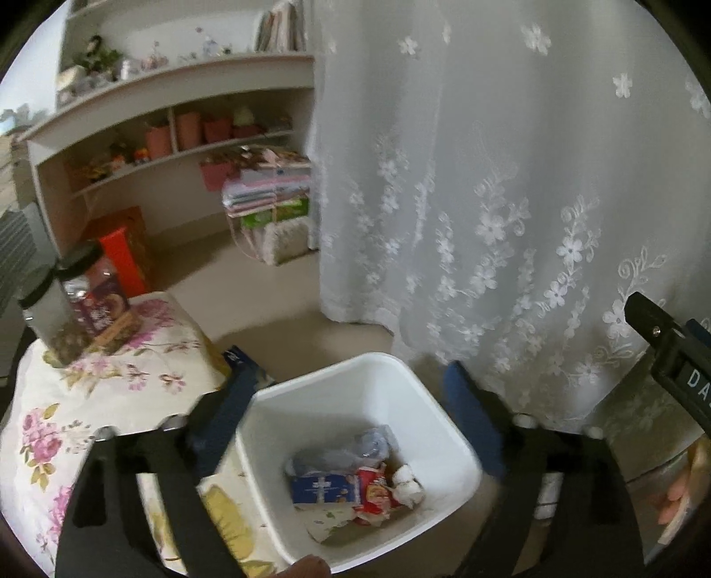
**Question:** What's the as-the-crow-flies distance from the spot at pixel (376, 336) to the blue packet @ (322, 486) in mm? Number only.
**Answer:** 427

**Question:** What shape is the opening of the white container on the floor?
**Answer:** It is roughly square with rounded corners.

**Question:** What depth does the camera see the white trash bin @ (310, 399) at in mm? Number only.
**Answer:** 342

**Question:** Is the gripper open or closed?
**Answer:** It is open.

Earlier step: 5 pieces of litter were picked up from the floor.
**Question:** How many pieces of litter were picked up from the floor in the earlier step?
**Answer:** In the earlier step, 5 pieces of litter were picked up.

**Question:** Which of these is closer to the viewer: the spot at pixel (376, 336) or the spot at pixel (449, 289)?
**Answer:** spot at pixel (449, 289)

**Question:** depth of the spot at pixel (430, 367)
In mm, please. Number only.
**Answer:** 496

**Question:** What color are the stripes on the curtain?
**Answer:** The curtain has no stripes; it is decorated with white flowers.

